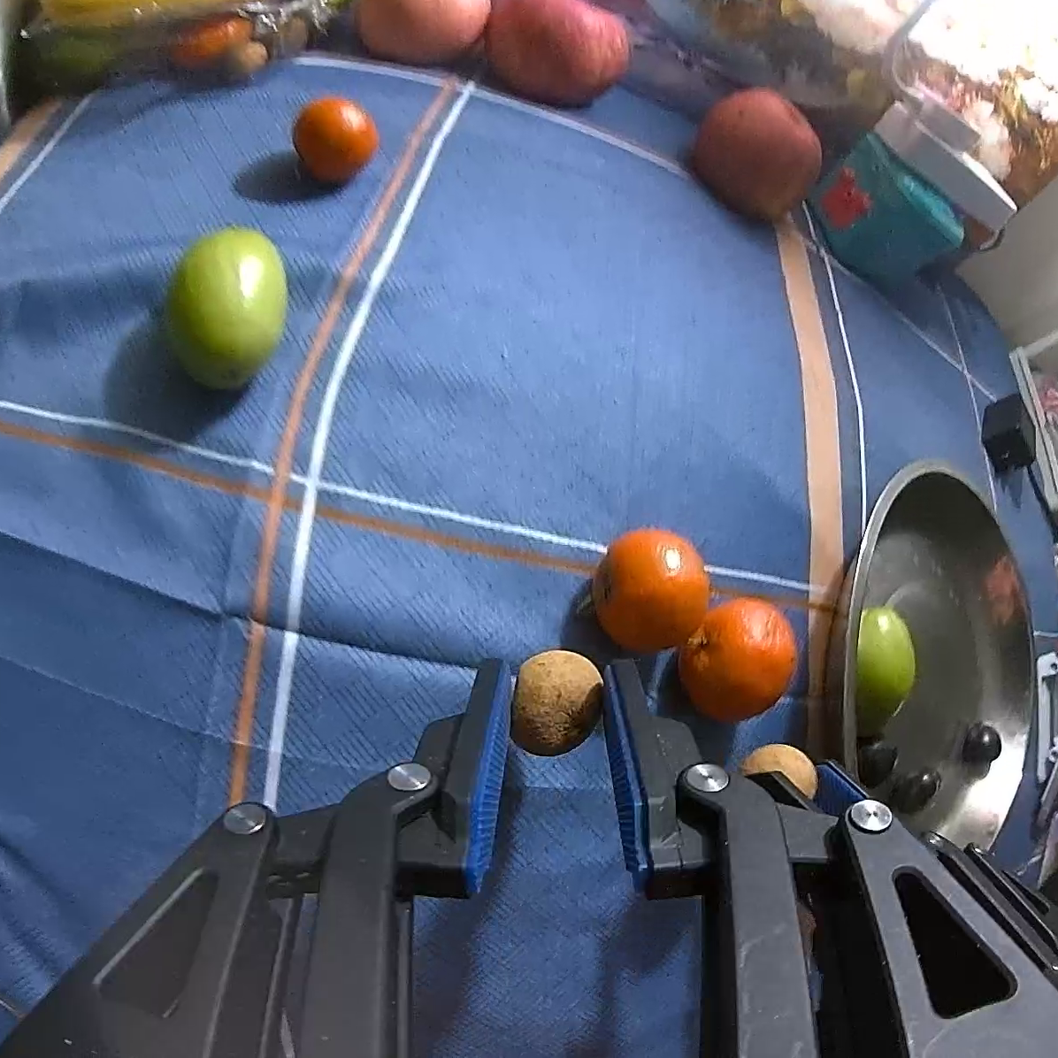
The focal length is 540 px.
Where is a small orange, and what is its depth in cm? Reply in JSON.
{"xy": [651, 580], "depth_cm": 14.7}
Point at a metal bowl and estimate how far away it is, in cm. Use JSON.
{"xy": [936, 561], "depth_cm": 25.9}
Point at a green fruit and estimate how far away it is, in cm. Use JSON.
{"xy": [228, 285], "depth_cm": 11.7}
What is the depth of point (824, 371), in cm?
24.6
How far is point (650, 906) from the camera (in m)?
0.15
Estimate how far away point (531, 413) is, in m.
0.18
